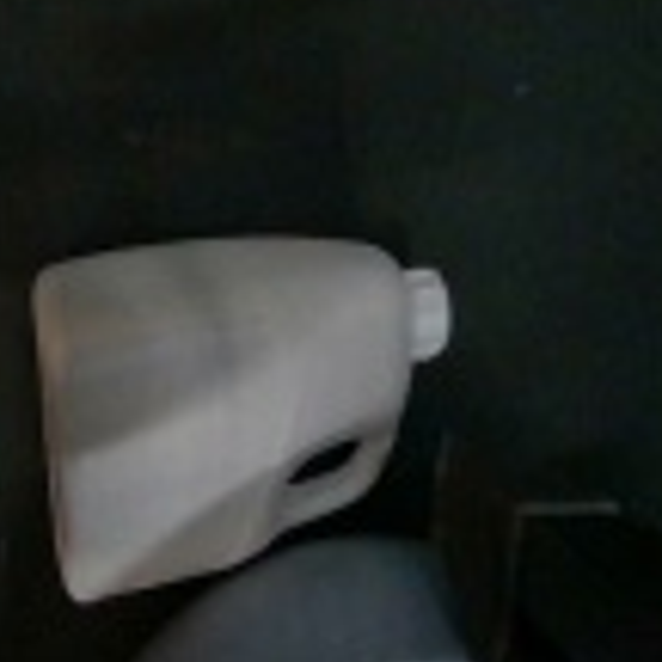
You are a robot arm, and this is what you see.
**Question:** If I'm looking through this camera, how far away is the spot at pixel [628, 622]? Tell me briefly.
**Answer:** 4.0 inches, roughly.

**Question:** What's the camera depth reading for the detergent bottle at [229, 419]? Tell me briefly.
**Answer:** That's 5.9 inches.

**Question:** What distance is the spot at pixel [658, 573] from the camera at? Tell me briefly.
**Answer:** Maybe 4.2 inches.

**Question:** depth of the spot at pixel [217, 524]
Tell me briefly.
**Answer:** Roughly 6.1 inches.

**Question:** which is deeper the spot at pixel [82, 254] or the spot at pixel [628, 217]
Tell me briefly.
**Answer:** The spot at pixel [628, 217] lies farther out.

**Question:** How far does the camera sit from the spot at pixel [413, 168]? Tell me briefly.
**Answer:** It's about 6.9 inches away.

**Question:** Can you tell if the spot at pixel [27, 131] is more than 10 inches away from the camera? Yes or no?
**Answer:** No

